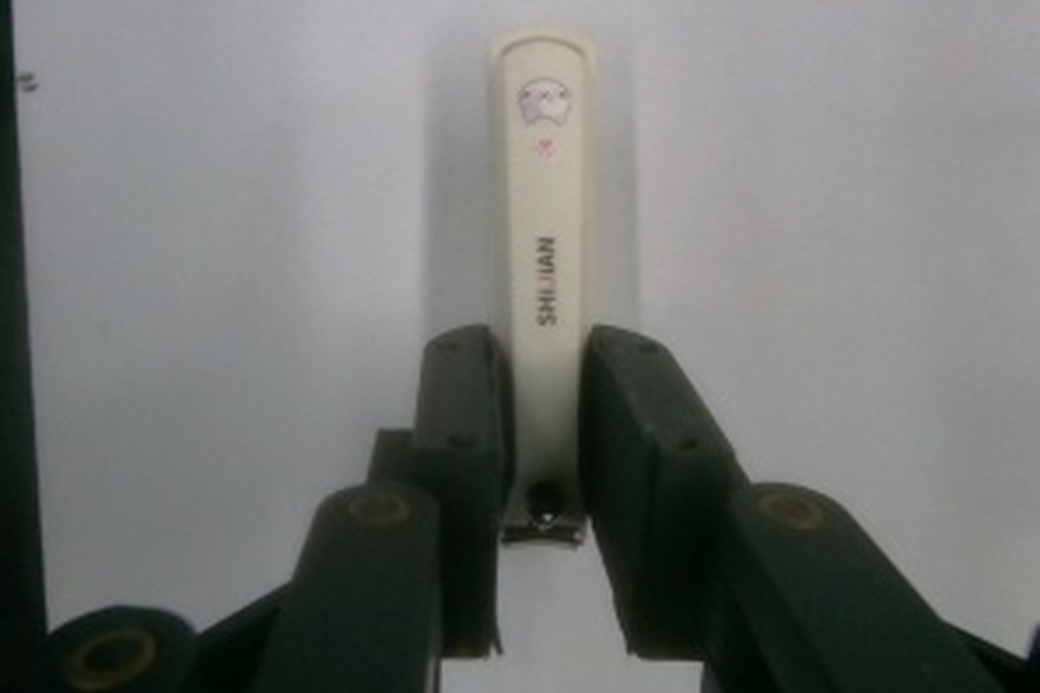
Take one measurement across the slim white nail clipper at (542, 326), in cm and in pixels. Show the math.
True size ≈ 5.9 cm
Edge pixels: (542, 29), (542, 537)
Apparent size = 537 - 29 = 508 px
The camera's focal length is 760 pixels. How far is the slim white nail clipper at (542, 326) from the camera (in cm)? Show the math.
Distance = focal length · true size / apparent size = 760 · 5.9 / 508 = 8.8 cm
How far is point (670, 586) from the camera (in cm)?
7.3
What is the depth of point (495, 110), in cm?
8.7
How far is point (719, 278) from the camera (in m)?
0.13
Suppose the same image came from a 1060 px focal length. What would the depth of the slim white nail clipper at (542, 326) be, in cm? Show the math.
Distance = focal length · true size / apparent size = 1060 · 5.9 / 508 = 12.3 cm
